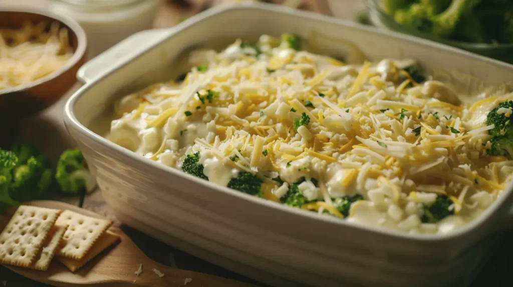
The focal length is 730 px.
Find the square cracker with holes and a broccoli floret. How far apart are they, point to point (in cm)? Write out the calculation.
Square cracker with holes: pixel (91, 252), depth ≈ 55.0 cm
Broccoli floret: pixel (29, 174), depth ≈ 59.9 cm
Difference across the image ≈ 8.4 cm
Depth difference = 59.9 - 55.0 = 4.9 cm
Straight-line distance = √(difference across the image² + depth difference²) = √(8.4² + 4.9²) = 9.7 cm
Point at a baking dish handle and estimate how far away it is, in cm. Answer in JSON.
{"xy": [119, 54], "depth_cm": 64.3}
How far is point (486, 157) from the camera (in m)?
0.540
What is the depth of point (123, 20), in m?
0.769
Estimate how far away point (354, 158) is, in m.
0.519
